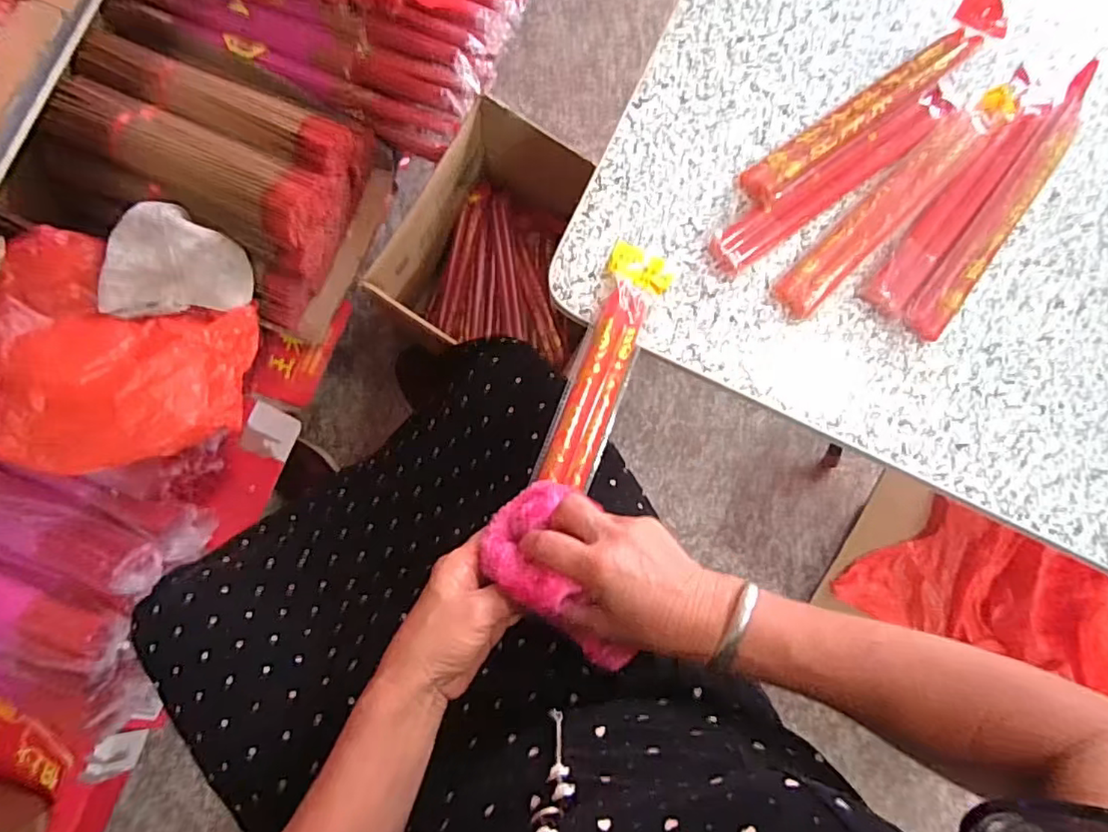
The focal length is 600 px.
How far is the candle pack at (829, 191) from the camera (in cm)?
51.9
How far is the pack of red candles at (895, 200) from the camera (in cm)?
52.0
